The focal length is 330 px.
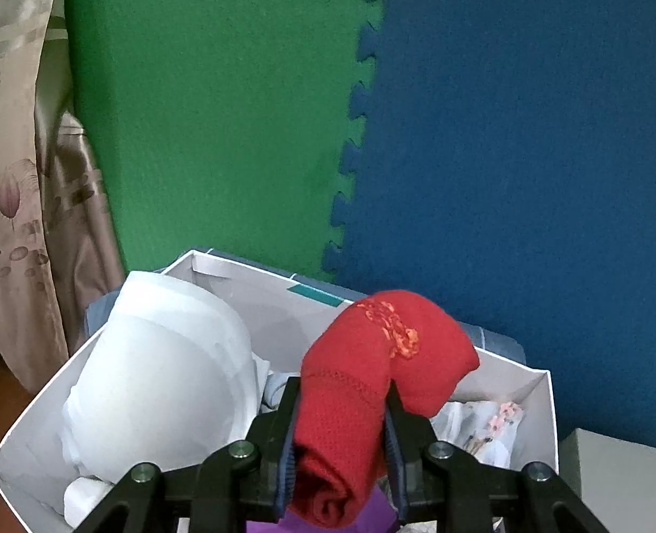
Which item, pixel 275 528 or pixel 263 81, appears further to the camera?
pixel 263 81

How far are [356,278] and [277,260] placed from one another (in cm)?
13.4

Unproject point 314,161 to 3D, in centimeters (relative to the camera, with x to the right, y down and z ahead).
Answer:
(-1.8, -14.1, 42.4)

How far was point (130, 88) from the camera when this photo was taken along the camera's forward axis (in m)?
0.46

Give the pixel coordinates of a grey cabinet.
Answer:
(634,496)

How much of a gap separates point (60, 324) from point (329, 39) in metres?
0.70

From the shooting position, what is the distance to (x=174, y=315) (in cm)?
16.9

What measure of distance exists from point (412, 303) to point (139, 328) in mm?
142

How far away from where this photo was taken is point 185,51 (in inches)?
15.49

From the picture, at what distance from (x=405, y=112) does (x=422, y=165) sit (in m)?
0.07

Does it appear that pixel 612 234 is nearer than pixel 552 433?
No

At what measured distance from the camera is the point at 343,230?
45.8 cm

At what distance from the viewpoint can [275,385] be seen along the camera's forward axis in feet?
0.69

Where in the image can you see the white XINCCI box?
(544, 411)

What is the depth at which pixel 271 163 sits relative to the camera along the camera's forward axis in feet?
1.47

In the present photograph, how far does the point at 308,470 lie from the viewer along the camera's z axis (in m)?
0.08

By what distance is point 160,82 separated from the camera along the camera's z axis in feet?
1.44

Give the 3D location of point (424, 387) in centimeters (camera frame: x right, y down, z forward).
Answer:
(3.8, 4.7, 11.8)

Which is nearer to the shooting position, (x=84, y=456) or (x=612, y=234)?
(x=84, y=456)
